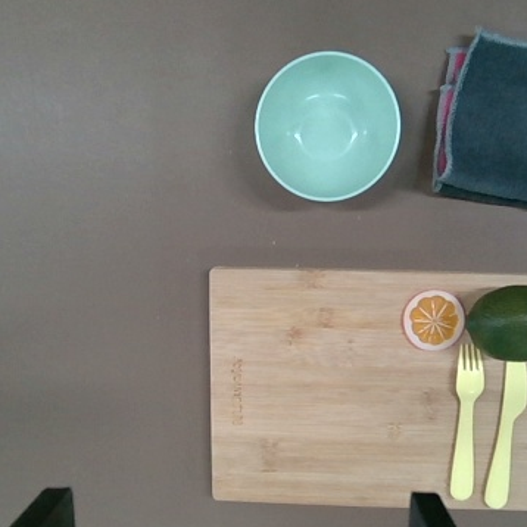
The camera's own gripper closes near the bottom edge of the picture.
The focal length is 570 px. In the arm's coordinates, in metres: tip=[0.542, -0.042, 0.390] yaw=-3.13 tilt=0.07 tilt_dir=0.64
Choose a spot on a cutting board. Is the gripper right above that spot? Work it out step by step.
Cutting board: at (384, 384)
Where the gripper would land: (292, 297)
Gap right in the picture ~ 0.089 m
Gap up in the picture ~ -0.086 m
Picture right, in the arm's axes = (cos(yaw), sin(yaw)) = (cos(-3.13), sin(-3.13)) = (-1.000, -0.012)
Picture up, in the arm's axes = (-sin(yaw), cos(yaw)) = (0.012, -1.000)
Move = gap right * picture right + gap up * picture up = 0.089 * (-1.000, -0.012) + (-0.086) * (0.012, -1.000) = (-0.090, 0.085) m
Goal = tip + move = (0.542, -0.042) + (-0.090, 0.085) = (0.452, 0.043) m
Distance to move = sqrt((-0.090)**2 + 0.085**2) = 0.124 m
Lined up (within 0.02 m)? 0.124 >= 0.02, so no
